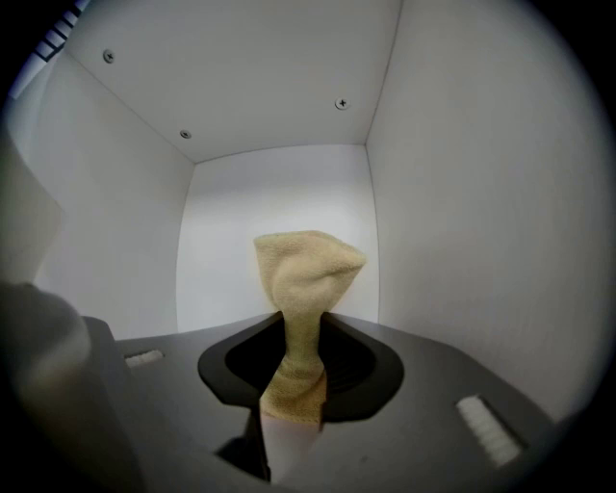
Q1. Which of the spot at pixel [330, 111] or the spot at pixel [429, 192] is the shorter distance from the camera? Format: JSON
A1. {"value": "spot at pixel [429, 192]"}

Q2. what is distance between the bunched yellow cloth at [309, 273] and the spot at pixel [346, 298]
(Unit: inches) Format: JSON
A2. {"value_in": 2.6}

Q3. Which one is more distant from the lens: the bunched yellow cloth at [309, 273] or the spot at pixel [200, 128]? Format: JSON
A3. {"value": "spot at pixel [200, 128]"}

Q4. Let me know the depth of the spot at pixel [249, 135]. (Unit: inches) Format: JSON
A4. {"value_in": 5.6}

